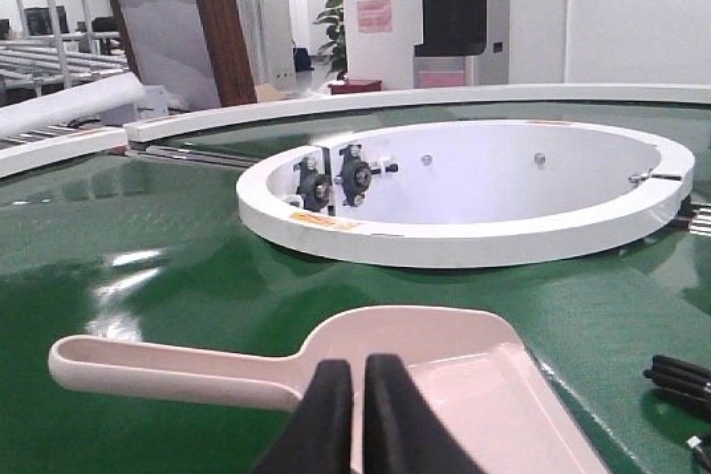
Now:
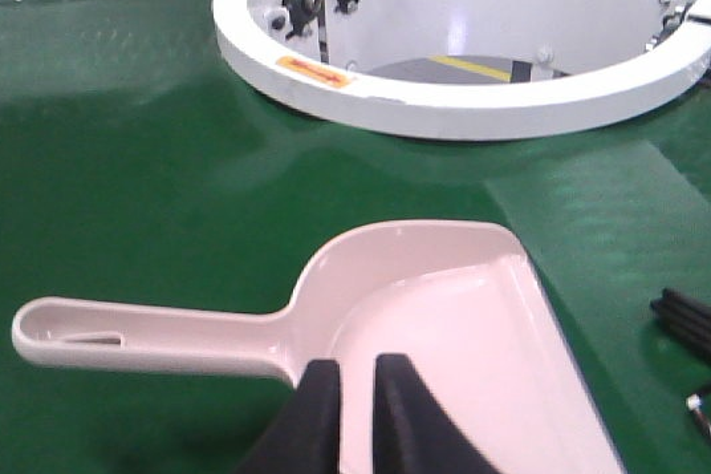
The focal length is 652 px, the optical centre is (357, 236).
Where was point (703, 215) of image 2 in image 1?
[687, 314]
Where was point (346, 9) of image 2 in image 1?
[353, 203]
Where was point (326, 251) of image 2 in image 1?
[332, 321]
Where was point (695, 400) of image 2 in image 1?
[695, 440]
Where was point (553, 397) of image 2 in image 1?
[557, 449]
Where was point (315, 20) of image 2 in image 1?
[325, 208]
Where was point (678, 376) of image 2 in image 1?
[679, 431]
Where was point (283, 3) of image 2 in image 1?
[297, 192]
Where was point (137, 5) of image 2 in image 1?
[170, 197]
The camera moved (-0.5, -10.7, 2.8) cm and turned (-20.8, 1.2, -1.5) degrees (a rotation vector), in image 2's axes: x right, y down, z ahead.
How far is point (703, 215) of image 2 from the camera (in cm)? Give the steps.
Same point in image 1: (687, 314)
Lens distortion: small
With the camera's turn undone = (687, 314) rotated by (20.8, -1.2, 1.5) degrees = (678, 83)
Disparity in y = 83 - 215 = -132 px
Pixels from centre = 83 - 236 = -153 px
Depth = (focal length * move down - pixels from centre * move ahead) / disparity = (652 * (-10.7) - (-153) * 2.8) / (-132) = (-6976.4 - (-428.4)) / (-132) = -6548 / (-132) = 49.6 cm
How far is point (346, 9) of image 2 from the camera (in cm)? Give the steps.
Same point in image 1: (353, 203)
Lens distortion: small
With the camera's turn undone = (353, 203) rotated by (20.8, -1.2, 1.5) degrees = (342, -51)
Disparity in y = -51 - 9 = -60 px
Pixels from centre = -51 - 236 = -287 px
Depth = (focal length * move down - pixels from centre * move ahead) / disparity = (652 * (-10.7) - (-287) * 2.8) / (-60) = (-6976.4 - (-803.6)) / (-60) = -6172.8 / (-60) = 102.9 cm
